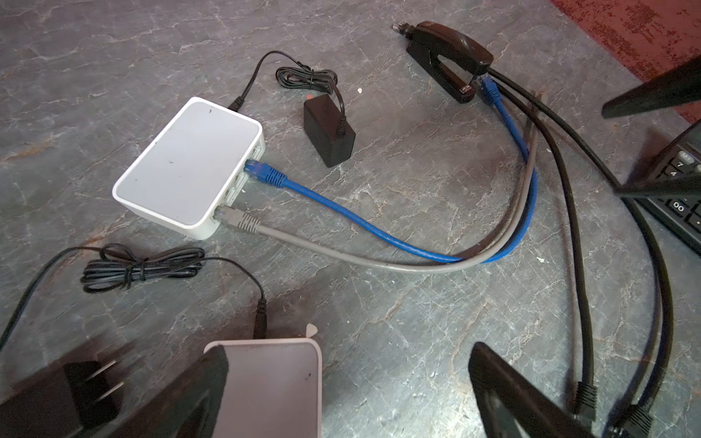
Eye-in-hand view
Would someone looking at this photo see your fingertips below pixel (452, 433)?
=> No.
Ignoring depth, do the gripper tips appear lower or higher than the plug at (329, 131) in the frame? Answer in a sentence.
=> The gripper tips are lower in the frame.
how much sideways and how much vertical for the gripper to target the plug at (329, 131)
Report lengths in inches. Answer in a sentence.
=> The move is 0.5 inches to the left and 2.2 inches up.
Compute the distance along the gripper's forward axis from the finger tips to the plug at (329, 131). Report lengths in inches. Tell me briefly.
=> Still 6.1 inches.
